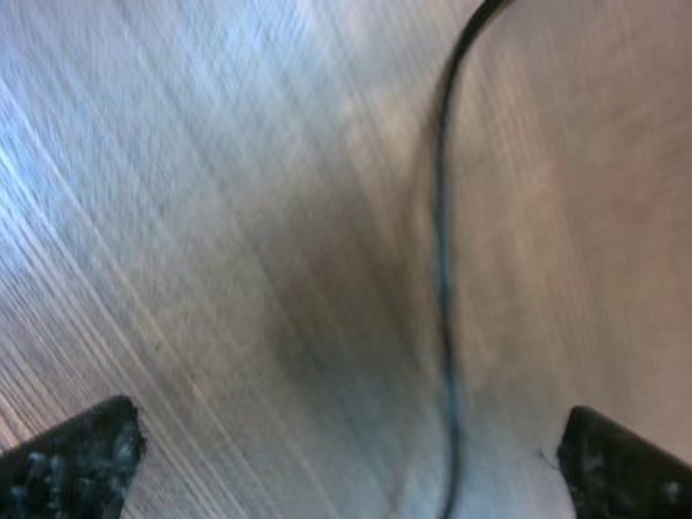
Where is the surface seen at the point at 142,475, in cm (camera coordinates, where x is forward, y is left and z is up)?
(14.6, 6.3, -6.7)

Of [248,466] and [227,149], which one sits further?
[248,466]

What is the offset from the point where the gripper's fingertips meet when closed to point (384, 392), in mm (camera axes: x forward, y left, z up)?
(50, -11, -8)

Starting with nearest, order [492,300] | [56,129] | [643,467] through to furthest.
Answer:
[643,467] < [56,129] < [492,300]

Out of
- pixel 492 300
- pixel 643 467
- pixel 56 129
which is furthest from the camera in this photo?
pixel 492 300

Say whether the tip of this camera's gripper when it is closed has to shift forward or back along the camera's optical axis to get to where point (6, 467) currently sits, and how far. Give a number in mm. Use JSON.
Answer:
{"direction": "back", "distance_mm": 31}

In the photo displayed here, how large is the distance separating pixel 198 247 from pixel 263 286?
21mm

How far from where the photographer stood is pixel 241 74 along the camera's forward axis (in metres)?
0.120

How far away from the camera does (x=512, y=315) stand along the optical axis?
14.2 cm

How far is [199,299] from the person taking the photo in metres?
0.134

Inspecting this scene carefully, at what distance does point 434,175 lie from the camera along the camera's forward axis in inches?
5.12

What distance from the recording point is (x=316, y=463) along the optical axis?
0.492 feet

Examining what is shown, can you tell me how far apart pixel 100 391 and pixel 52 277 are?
0.118 feet

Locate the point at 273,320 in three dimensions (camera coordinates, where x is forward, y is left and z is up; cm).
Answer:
(13.7, 2.1, -1.8)

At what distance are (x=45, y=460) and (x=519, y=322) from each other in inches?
4.86

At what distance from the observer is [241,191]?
5.01 inches

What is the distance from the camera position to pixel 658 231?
0.139 meters

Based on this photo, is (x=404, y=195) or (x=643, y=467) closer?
(x=643, y=467)

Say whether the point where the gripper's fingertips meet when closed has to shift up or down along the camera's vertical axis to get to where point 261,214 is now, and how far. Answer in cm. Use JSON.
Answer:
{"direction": "up", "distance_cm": 4.6}

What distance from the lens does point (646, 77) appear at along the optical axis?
128 mm

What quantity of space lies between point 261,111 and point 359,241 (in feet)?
0.143

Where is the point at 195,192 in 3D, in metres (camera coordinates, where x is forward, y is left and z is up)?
(0.126, 0.040, 0.018)

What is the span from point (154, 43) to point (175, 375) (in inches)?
3.58

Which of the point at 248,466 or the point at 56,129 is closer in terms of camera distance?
the point at 56,129

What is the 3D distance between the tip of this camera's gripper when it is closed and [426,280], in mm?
55

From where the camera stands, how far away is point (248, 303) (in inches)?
5.32

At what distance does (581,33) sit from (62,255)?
6.01 inches
